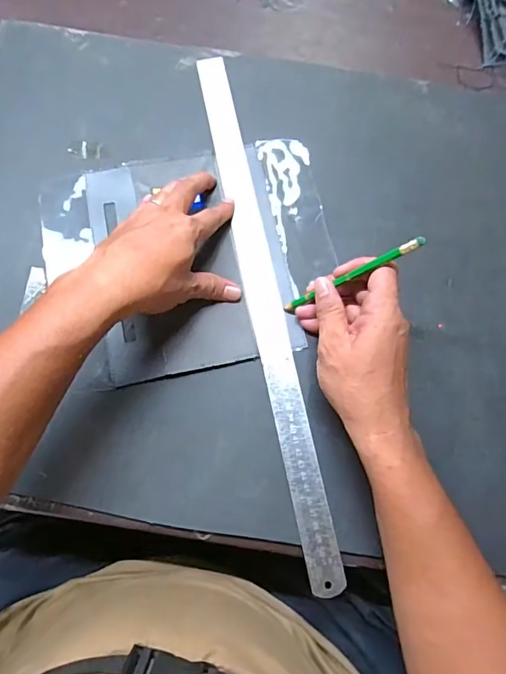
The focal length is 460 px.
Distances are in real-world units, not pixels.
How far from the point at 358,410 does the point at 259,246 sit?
19.0 cm

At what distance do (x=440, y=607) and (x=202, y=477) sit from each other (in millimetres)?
196

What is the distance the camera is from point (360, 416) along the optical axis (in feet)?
1.098

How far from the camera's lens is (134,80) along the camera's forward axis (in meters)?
0.487

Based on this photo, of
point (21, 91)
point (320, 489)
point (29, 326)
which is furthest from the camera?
point (21, 91)

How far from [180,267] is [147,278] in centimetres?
3.2

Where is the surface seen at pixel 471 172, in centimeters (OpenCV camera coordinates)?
(22.3, -16.8, 47.1)

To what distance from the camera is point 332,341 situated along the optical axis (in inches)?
13.89

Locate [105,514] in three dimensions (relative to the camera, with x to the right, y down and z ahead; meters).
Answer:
(-0.124, 0.149, 0.387)

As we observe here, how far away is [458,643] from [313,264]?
312mm

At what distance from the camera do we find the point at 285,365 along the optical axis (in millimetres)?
411

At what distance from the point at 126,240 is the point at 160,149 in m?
0.168

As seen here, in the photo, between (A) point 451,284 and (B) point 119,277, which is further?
(A) point 451,284

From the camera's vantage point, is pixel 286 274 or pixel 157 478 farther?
pixel 286 274

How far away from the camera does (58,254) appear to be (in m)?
0.437

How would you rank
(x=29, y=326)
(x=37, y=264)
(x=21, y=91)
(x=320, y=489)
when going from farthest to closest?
(x=21, y=91) > (x=37, y=264) > (x=320, y=489) > (x=29, y=326)

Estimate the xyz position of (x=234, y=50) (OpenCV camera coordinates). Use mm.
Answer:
(-20, -311, 501)

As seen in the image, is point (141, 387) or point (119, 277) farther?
point (141, 387)

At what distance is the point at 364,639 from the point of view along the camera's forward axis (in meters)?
0.427

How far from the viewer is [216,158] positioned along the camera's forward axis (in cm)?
46.5

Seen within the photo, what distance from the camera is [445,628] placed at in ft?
1.011

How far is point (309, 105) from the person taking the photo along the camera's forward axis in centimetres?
47.9

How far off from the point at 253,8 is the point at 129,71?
16.3cm
